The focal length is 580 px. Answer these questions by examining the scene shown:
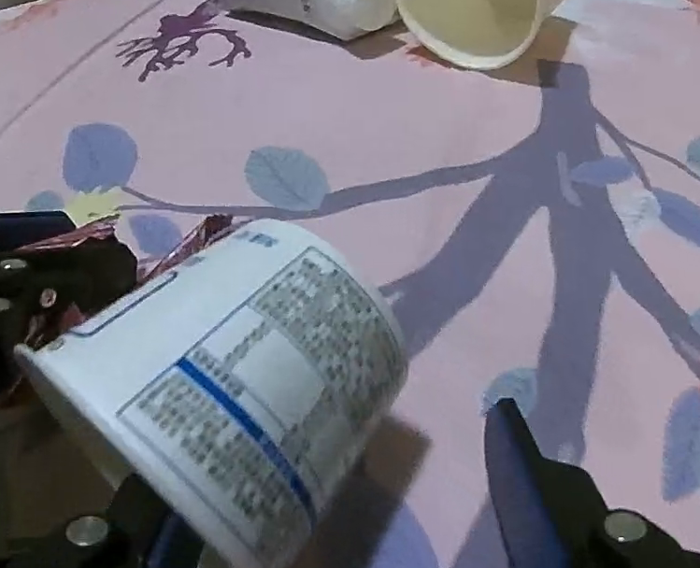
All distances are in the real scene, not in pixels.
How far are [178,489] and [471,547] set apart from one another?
71 mm

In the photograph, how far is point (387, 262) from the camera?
0.564 feet

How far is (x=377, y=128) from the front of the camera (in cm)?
22.0

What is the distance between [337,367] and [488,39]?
0.644ft

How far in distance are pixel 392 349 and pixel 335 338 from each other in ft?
0.05

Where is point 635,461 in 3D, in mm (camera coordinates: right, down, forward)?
(69, 43, 122)

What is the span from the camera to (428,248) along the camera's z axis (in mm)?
173

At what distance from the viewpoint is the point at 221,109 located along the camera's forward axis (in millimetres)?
248

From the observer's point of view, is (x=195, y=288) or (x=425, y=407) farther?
(x=425, y=407)

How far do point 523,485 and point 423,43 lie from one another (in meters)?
0.22

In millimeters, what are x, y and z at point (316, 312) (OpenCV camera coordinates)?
(-6, 5, 100)

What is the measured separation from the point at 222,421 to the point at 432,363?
0.08m

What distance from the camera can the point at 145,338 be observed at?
0.285 feet

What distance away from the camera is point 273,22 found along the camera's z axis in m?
0.31

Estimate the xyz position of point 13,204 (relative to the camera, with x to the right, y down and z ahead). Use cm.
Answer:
(-14.9, -3.5, 22.2)

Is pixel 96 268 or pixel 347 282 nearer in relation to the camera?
pixel 347 282

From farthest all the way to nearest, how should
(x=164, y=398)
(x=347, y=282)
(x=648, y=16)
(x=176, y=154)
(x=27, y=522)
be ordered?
1. (x=648, y=16)
2. (x=176, y=154)
3. (x=27, y=522)
4. (x=347, y=282)
5. (x=164, y=398)

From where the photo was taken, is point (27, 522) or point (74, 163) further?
point (74, 163)

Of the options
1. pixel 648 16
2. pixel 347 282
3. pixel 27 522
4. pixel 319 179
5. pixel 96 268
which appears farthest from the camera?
pixel 648 16

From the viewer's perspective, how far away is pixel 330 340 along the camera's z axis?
0.327ft

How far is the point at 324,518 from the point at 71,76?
310 millimetres

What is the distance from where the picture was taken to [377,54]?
266mm

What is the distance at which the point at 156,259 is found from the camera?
7.31 inches
